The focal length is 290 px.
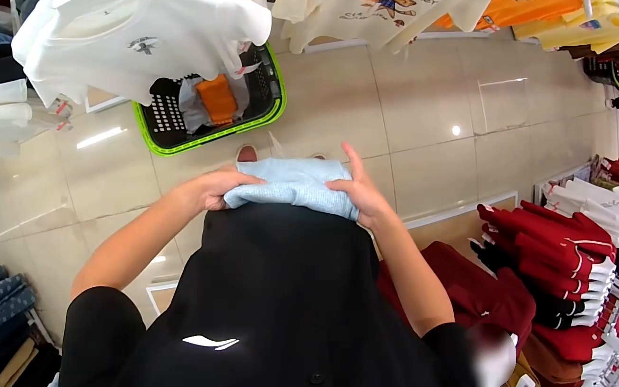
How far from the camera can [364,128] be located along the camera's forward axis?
4.915 ft

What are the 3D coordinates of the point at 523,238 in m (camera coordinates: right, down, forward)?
(0.673, 0.138, 0.723)

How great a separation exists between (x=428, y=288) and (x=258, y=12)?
0.53 meters

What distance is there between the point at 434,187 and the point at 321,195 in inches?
51.68

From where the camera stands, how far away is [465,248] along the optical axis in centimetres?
134.6

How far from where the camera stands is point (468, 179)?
1625 millimetres

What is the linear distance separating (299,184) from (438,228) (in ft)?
4.28

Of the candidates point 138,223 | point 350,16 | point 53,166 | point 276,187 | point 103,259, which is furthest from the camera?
point 53,166

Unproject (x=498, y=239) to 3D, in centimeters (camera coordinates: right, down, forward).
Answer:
(77.7, 18.4, 100.2)

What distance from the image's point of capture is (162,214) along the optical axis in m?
0.40

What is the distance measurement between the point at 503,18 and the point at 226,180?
3.768ft

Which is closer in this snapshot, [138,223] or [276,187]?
[138,223]

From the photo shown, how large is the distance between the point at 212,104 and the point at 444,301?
1.21 m

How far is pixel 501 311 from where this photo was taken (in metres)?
0.59

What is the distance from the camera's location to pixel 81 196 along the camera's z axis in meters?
1.33

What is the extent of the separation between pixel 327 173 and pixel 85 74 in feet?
1.68

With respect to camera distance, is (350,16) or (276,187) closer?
(276,187)

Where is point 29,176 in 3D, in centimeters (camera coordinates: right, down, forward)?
(-179.3, -11.0, 123.6)

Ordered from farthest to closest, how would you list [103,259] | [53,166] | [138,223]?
1. [53,166]
2. [138,223]
3. [103,259]

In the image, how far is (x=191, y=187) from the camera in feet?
1.40

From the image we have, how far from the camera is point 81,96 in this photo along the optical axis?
0.46 meters

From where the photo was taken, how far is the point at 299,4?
46.7 cm
